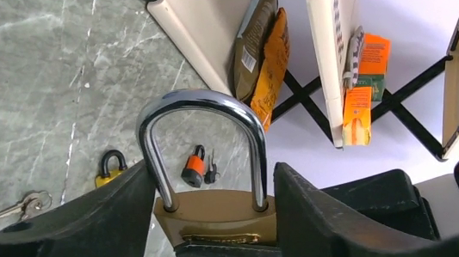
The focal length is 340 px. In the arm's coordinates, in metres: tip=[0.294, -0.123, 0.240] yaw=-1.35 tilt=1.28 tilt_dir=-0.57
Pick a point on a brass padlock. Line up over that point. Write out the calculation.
Brass padlock: at (221, 215)
Going straight down, the gripper lands at: (215, 166)
Error right in the image: about 0.005 m
Error up in the image: about -0.025 m
Image right, in the arm's axes = (cos(yaw), sin(yaw)) = (cos(-1.35), sin(-1.35)) = (0.219, -0.976)
Image up, in the arm's axes = (-sin(yaw), cos(yaw)) = (0.976, 0.219)
Move = error right * image right + error up * image up = 0.005 * (0.219, -0.976) + (-0.025) * (0.976, 0.219) = (-0.023, -0.010) m
Goal = tip + move = (0.294, -0.123) + (-0.023, -0.010) = (0.271, -0.133) m
Distance to move = sqrt((-0.023)^2 + (-0.010)^2) = 0.025 m
Lined up before the move (within 0.02 m)? 0.025 >= 0.02, so no
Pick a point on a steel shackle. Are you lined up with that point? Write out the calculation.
Steel shackle: at (192, 99)
Going straight down, the gripper lands at: (215, 166)
Error right in the image: about -0.034 m
Error up in the image: about 0.031 m
Image right, in the arm's axes = (cos(yaw), sin(yaw)) = (cos(-1.35), sin(-1.35)) = (0.219, -0.976)
Image up, in the arm's axes = (-sin(yaw), cos(yaw)) = (0.976, 0.219)
Move = error right * image right + error up * image up = -0.034 * (0.219, -0.976) + 0.031 * (0.976, 0.219) = (0.023, 0.040) m
Goal = tip + move = (0.294, -0.123) + (0.023, 0.040) = (0.317, -0.083) m
Distance to move = sqrt(0.023^2 + 0.040^2) = 0.046 m
Lined up (within 0.02 m)? 0.046 >= 0.02, so no
